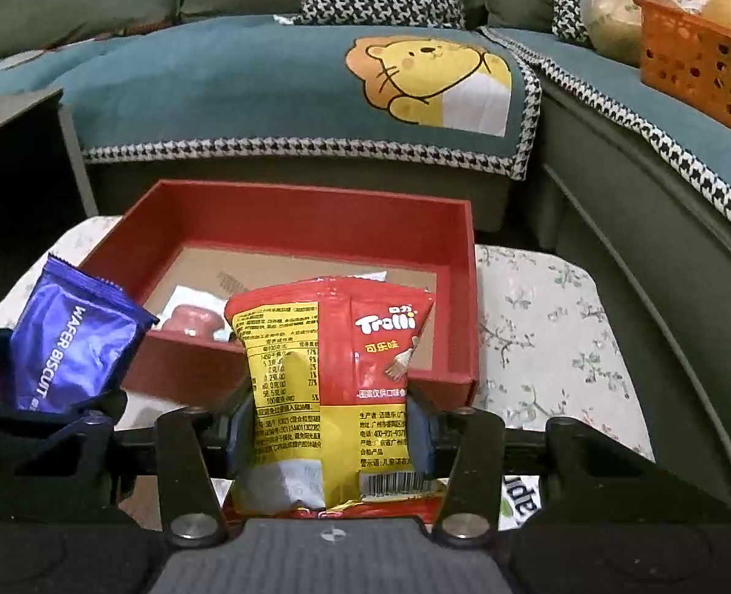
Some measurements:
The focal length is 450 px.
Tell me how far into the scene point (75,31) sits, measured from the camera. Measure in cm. About 93.0 centimeters
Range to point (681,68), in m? About 0.411 meters
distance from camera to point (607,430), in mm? About 275 millimeters
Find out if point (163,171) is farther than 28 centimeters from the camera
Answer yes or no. Yes
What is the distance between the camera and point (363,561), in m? About 0.051 meters
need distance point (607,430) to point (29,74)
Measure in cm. About 103.2 centimeters
